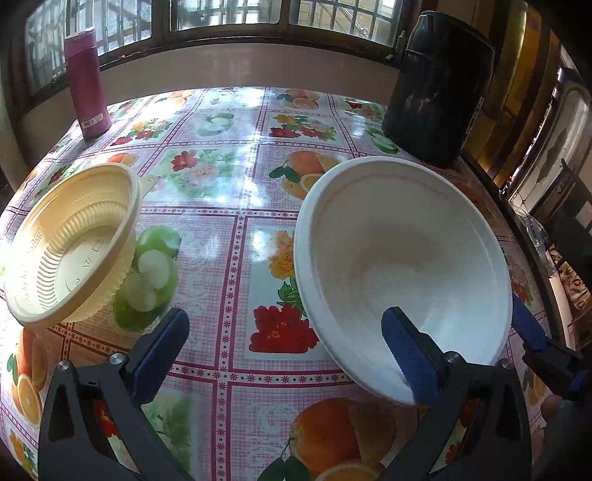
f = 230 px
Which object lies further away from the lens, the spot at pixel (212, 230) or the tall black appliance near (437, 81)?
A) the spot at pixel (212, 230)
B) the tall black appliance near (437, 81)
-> B)
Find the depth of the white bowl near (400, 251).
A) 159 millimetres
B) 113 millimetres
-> A)
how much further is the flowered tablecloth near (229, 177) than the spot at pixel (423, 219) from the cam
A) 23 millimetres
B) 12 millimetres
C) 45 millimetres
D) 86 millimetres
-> C)
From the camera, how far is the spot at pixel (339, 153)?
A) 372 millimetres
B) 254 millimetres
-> B)
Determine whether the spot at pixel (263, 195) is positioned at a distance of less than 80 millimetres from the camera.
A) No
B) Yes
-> A)
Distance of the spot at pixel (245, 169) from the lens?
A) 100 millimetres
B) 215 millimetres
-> B)
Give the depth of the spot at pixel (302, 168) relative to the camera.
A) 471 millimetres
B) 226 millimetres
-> B)
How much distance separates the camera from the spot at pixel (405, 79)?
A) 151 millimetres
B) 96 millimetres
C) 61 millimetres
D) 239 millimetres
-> D)
